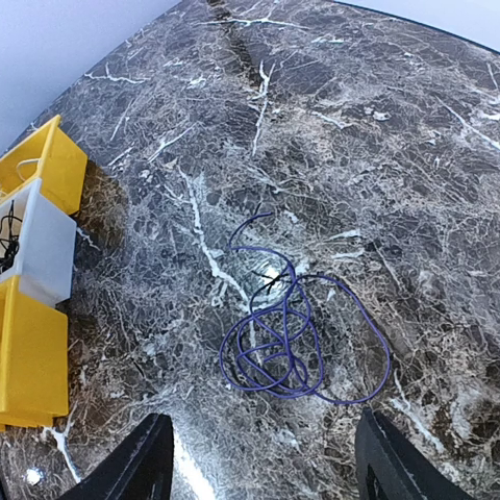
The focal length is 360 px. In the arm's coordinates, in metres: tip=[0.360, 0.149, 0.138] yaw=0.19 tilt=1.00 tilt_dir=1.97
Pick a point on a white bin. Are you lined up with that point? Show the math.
White bin: at (47, 233)
Going straight down, the gripper lands at: (329, 433)
Gap right in the picture ~ -0.263 m
Gap up in the picture ~ 0.175 m
Picture right, in the arm's axes = (cos(yaw), sin(yaw)) = (cos(0.19), sin(0.19)) = (0.982, 0.189)
Picture up, in the arm's axes = (-sin(yaw), cos(yaw)) = (-0.189, 0.982)
Move = gap right * picture right + gap up * picture up = -0.263 * (0.982, 0.189) + 0.175 * (-0.189, 0.982) = (-0.291, 0.122) m
Goal = tip + move = (0.360, 0.149) + (-0.291, 0.122) = (0.069, 0.271) m
Length of the move = sqrt((-0.291)**2 + 0.122**2) = 0.316 m
Lined up (within 0.02 m)? 0.316 >= 0.02, so no
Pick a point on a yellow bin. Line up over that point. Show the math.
Yellow bin: at (47, 155)
Going straight down, the gripper lands at: (329, 433)
Gap right in the picture ~ -0.279 m
Gap up in the picture ~ 0.267 m
Picture right, in the arm's axes = (cos(yaw), sin(yaw)) = (cos(0.19), sin(0.19)) = (0.982, 0.189)
Picture up, in the arm's axes = (-sin(yaw), cos(yaw)) = (-0.189, 0.982)
Move = gap right * picture right + gap up * picture up = -0.279 * (0.982, 0.189) + 0.267 * (-0.189, 0.982) = (-0.324, 0.209) m
Goal = tip + move = (0.360, 0.149) + (-0.324, 0.209) = (0.036, 0.358) m
Length of the move = sqrt((-0.324)**2 + 0.209**2) = 0.386 m
Lined up already (within 0.02 m)? 0.386 >= 0.02, so no
